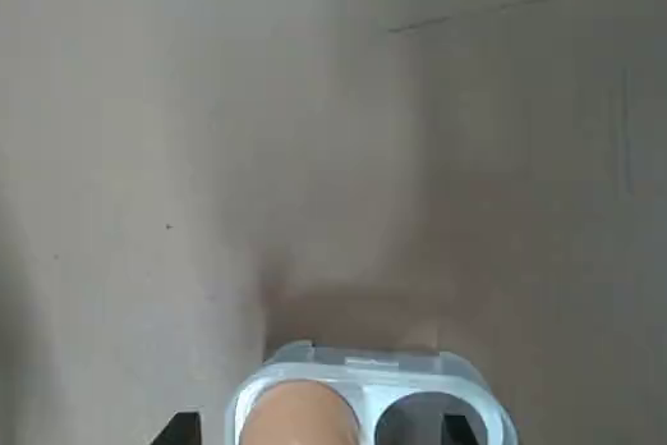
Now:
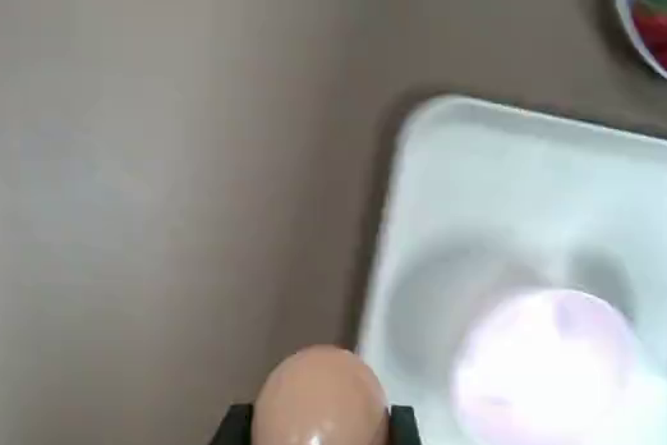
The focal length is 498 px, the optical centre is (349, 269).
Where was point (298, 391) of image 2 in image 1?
moved
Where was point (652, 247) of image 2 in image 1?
out of view
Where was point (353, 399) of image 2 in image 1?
moved
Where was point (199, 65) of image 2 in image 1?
out of view
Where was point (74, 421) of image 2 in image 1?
out of view
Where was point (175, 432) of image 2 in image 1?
out of view
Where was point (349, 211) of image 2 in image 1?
out of view
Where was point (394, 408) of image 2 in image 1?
on the gripper
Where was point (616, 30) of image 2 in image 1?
out of view
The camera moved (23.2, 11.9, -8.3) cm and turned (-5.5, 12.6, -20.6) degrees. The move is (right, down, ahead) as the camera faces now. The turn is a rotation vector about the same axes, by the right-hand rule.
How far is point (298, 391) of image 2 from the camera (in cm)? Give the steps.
Match in image 1: it moved, so can't triangulate
Estimated depth ~ 14.3 cm
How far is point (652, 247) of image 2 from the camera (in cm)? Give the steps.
Match in image 1: out of view, so can't triangulate
Estimated depth ~ 34.1 cm
